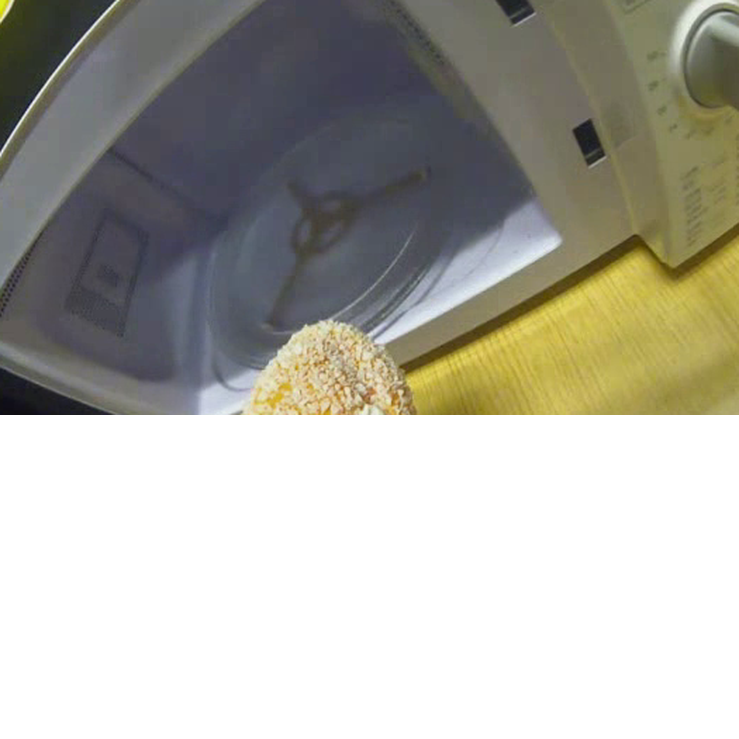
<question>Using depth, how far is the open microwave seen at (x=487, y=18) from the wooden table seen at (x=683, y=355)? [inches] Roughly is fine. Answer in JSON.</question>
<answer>{"estimate_in": 7}</answer>
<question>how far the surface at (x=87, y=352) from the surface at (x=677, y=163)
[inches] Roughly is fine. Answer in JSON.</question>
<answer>{"estimate_in": 13}</answer>
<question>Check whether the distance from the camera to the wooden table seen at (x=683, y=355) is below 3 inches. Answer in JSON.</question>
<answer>{"estimate": false}</answer>
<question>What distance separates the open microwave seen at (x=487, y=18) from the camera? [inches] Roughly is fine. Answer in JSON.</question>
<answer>{"estimate_in": 5}</answer>
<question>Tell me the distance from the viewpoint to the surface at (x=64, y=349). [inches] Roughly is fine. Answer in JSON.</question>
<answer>{"estimate_in": 9}</answer>
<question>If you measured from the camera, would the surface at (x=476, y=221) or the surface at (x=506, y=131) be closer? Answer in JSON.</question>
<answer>{"estimate": "surface at (x=506, y=131)"}</answer>
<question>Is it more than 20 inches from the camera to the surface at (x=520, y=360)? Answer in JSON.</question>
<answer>{"estimate": false}</answer>
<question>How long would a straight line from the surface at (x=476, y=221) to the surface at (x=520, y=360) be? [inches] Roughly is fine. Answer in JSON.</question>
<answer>{"estimate_in": 4}</answer>
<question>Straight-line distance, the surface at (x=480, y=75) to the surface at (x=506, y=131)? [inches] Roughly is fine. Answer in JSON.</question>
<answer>{"estimate_in": 1}</answer>
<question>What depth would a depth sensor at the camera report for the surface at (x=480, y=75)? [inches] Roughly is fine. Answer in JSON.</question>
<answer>{"estimate_in": 6}</answer>
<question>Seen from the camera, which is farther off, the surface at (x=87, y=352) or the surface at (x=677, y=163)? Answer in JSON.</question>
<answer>{"estimate": "surface at (x=87, y=352)"}</answer>
